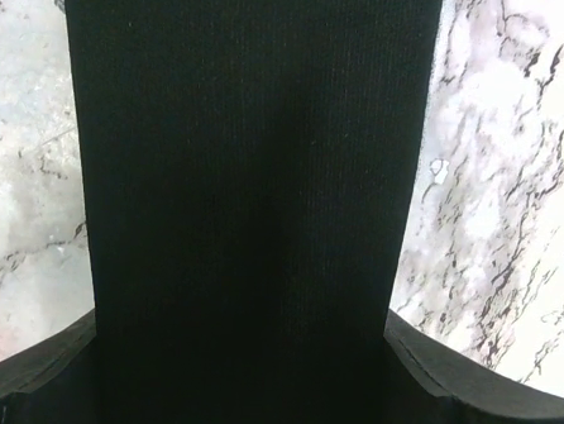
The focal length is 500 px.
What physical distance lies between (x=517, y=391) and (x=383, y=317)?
1.33 inches

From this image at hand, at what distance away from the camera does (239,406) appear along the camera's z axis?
10.5cm

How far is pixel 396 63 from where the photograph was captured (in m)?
0.09

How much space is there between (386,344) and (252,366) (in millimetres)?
28

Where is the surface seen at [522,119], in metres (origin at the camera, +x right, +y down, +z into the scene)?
(0.070, -0.027, 0.147)

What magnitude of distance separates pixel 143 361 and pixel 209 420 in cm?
2.0

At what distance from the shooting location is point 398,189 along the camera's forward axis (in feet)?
0.32

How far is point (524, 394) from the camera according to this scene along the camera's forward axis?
7.3 cm

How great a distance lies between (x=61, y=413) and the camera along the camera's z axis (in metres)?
0.09

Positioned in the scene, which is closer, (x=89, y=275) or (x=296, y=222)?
(x=296, y=222)

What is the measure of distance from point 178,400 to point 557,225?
0.13m

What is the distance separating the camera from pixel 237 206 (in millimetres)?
94

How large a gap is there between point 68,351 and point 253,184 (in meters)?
0.05

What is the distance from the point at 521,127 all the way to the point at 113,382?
13.0cm

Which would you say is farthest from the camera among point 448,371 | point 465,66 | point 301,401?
point 465,66

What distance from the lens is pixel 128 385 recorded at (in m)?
0.10

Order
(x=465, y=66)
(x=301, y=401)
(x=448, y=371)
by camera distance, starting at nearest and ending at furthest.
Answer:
(x=448, y=371), (x=301, y=401), (x=465, y=66)

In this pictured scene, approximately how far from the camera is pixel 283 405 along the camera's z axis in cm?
10.6

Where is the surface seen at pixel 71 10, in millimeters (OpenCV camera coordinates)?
(-36, -34, 85)

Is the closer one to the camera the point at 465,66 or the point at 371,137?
the point at 371,137

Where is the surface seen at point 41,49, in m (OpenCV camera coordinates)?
(-0.063, -0.042, 0.129)

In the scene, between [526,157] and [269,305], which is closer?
[269,305]

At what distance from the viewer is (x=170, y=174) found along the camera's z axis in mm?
92
